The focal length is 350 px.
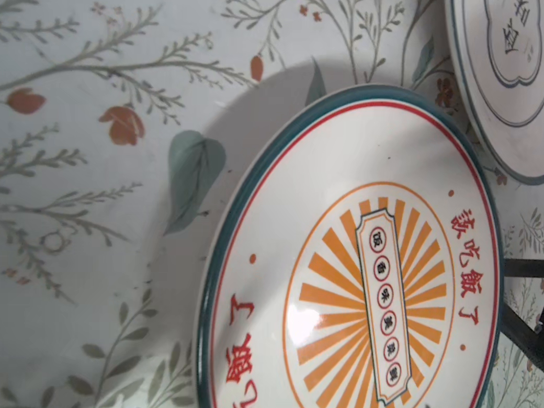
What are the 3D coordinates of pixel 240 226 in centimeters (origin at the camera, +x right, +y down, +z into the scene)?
(-1.0, 0.7, 11.4)

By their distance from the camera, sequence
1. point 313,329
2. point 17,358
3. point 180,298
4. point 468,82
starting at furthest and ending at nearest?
1. point 468,82
2. point 313,329
3. point 180,298
4. point 17,358

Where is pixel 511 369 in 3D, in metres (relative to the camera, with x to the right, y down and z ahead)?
(0.170, 0.110, 0.237)

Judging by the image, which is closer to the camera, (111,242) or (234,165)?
(111,242)

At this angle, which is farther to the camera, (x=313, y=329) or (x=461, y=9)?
(x=461, y=9)

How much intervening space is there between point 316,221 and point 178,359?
0.226ft

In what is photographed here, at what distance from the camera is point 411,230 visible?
16.9cm

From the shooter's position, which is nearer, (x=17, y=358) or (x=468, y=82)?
(x=17, y=358)

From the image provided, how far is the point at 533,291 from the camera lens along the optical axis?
255 millimetres

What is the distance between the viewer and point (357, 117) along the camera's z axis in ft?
0.45

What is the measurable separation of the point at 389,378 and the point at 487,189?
10.8cm

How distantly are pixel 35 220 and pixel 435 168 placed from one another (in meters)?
0.16

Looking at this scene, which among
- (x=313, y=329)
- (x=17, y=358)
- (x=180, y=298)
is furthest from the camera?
(x=313, y=329)

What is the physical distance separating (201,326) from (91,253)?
0.04m

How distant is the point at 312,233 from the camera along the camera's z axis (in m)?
0.14

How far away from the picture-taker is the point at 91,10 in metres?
0.11

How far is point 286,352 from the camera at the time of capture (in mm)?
133

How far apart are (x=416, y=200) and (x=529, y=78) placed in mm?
144

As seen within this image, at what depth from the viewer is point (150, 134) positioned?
0.11 metres

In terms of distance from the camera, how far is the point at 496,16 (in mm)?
212

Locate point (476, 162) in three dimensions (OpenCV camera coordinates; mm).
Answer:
(106, -19, 180)

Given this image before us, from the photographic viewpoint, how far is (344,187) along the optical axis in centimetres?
14.5

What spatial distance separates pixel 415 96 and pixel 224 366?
0.13m
